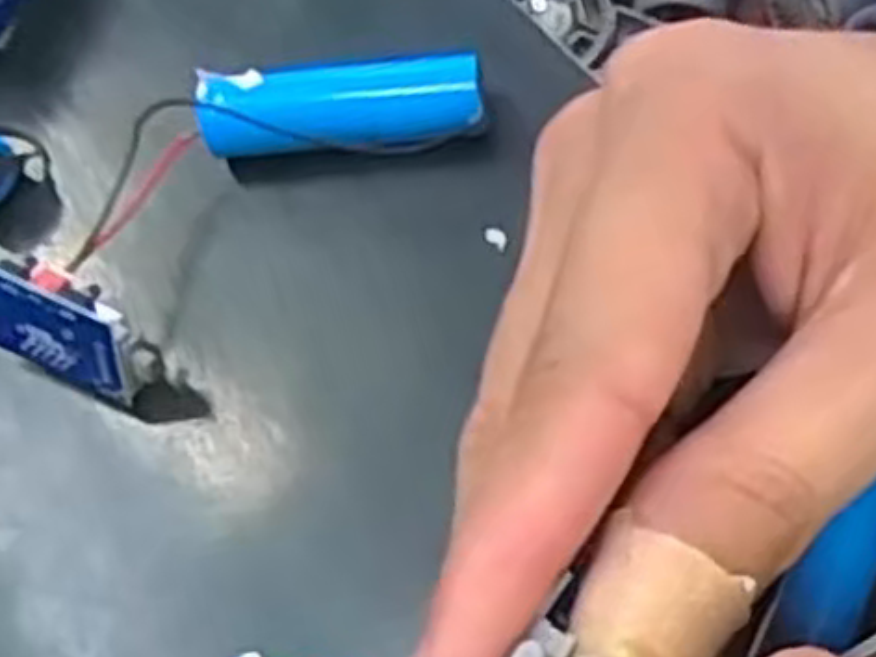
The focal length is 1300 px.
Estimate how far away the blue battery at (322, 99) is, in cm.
23.6
